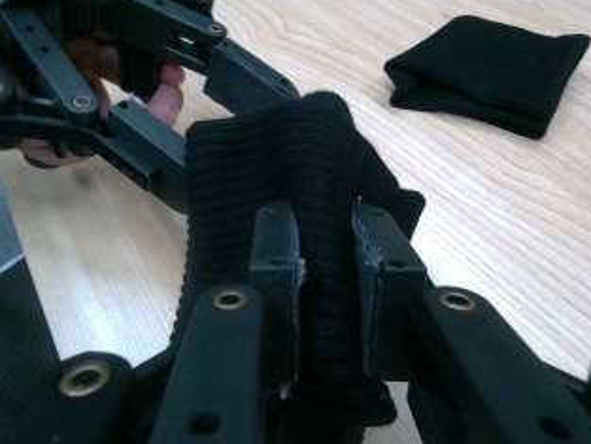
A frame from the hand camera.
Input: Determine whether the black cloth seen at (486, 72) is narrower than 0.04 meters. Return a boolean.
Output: false
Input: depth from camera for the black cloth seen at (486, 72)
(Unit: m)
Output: about 0.249 meters
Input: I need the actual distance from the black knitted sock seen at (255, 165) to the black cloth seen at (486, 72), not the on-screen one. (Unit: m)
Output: about 0.211 meters
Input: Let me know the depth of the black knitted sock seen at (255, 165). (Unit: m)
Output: about 0.104 meters
